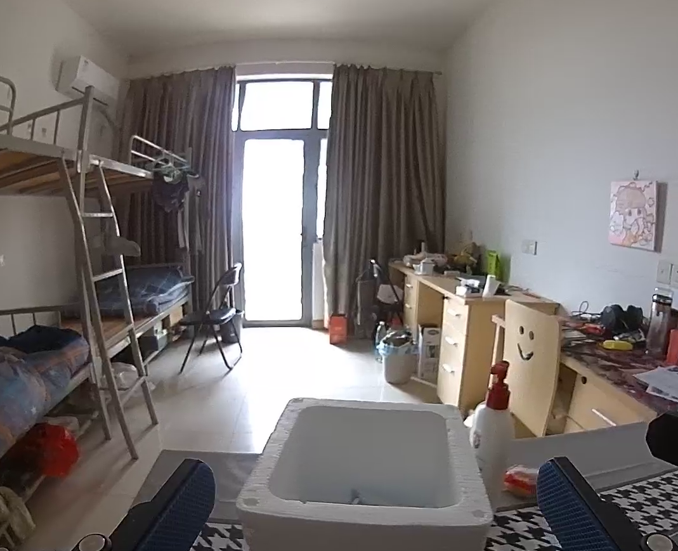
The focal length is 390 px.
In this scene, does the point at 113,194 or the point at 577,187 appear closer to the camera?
the point at 577,187

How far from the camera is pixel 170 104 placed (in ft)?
11.474

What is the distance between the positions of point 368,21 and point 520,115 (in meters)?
1.874

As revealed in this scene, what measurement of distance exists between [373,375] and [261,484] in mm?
2624

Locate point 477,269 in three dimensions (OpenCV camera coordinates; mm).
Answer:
(1065, -65, 2894)

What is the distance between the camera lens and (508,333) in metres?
1.360

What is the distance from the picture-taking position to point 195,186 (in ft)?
11.231

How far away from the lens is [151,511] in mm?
73

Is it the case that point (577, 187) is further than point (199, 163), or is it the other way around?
point (199, 163)

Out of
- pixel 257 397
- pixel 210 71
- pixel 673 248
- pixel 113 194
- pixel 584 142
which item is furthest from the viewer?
pixel 210 71

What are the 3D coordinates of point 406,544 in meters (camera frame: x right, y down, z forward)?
(0.041, 0.169, 0.203)

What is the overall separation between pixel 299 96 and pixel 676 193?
11.683 feet

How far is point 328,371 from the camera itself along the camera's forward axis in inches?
111.77

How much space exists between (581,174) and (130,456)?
2709 mm

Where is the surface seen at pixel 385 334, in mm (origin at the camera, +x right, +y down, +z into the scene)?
(347, 435, 2856)

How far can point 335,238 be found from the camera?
149.64 inches

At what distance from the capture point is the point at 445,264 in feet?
9.892

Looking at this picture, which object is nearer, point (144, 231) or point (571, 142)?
point (571, 142)

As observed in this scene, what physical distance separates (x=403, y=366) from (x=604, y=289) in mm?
1483

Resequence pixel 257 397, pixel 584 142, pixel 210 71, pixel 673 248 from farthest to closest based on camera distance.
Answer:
1. pixel 210 71
2. pixel 257 397
3. pixel 584 142
4. pixel 673 248

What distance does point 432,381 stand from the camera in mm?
2572

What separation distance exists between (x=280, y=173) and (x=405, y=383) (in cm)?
243.4

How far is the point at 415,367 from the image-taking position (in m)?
2.661
